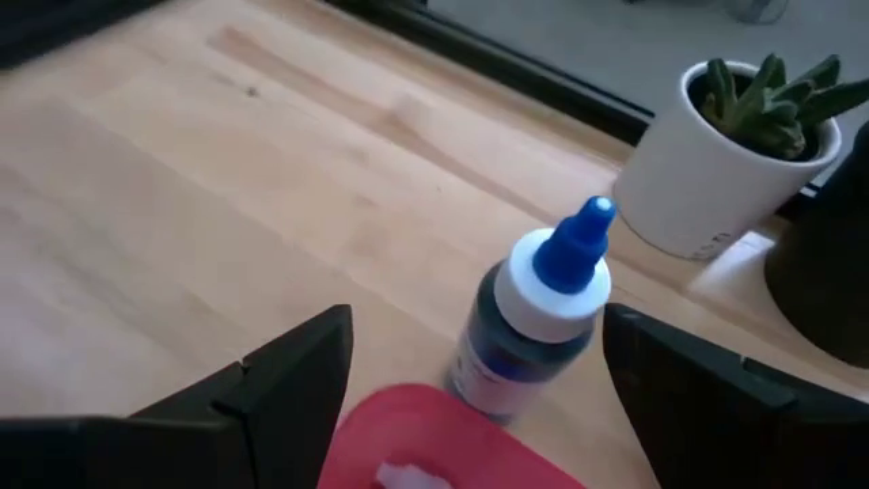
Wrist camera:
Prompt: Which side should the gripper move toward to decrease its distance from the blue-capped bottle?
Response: Right

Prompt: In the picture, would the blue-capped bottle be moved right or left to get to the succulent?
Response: Right

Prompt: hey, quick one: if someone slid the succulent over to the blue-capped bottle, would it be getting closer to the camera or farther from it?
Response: Closer

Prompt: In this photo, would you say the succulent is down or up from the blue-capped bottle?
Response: Up

